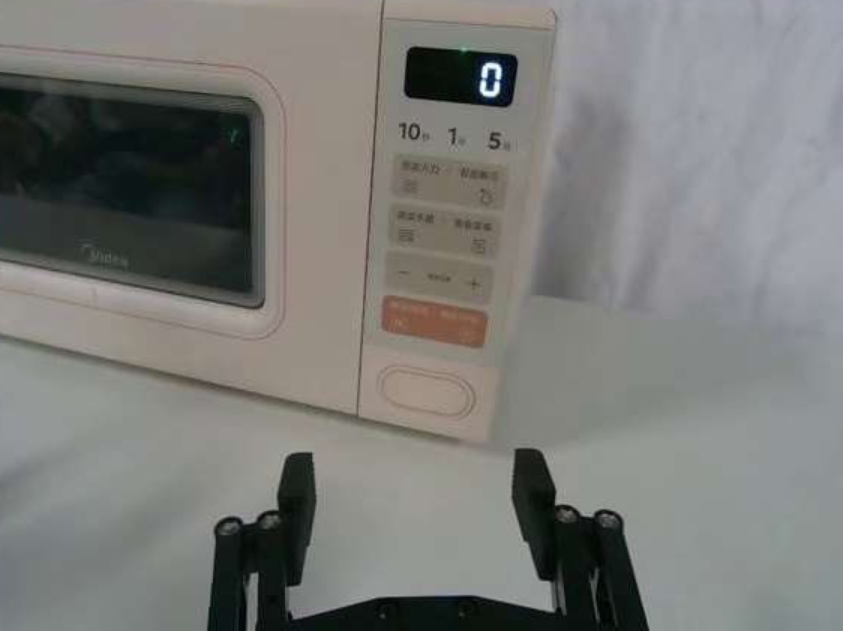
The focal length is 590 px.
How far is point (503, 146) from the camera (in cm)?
28.8
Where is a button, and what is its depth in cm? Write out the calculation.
Location: (432, 391)
Endpoints: (378, 381), (473, 401)
Size in pixels = √((473 − 378)² + (401 − 381)²) = 97 px
True size ≈ 5.7 cm
Depth = focal length × true size ÷ size in pixels = 590 × 5.7 ÷ 97 = 34.7 cm
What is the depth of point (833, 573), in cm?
30.1
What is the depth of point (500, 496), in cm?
33.3
